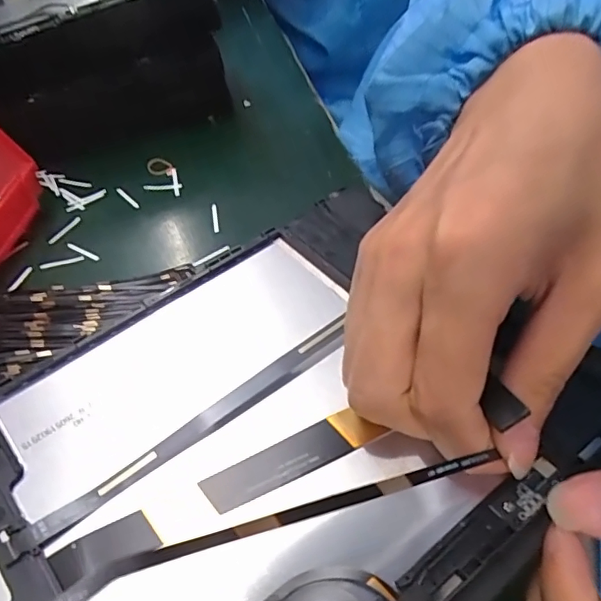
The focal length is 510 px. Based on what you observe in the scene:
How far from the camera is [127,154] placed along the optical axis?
1.530 feet

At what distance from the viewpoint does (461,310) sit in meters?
0.126

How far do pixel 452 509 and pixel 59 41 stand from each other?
437mm

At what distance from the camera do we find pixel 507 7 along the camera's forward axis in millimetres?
196

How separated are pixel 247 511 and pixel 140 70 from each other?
41.8cm

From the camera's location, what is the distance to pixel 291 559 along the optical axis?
134mm

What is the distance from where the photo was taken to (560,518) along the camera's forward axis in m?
0.135

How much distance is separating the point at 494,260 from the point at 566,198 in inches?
1.15

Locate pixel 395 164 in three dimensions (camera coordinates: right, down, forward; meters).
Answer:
(0.038, -0.052, 0.225)

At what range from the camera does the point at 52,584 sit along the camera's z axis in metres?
0.128

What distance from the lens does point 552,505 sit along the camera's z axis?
0.137m

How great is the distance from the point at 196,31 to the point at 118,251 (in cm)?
20.8

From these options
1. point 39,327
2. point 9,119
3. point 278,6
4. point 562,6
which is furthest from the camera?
point 278,6

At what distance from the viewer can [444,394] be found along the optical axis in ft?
0.432

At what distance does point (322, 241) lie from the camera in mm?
217

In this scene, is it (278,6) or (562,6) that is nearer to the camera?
(562,6)

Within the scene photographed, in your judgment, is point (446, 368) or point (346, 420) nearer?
point (446, 368)

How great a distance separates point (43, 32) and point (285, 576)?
430 millimetres

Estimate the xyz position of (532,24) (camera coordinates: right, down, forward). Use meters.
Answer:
(0.074, -0.086, 0.189)

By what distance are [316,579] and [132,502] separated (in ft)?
0.200

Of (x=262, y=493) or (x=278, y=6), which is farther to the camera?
(x=278, y=6)

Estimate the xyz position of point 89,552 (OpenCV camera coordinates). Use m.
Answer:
(-0.062, 0.074, 0.135)

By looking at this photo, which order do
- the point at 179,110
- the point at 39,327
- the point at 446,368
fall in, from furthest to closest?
1. the point at 179,110
2. the point at 39,327
3. the point at 446,368
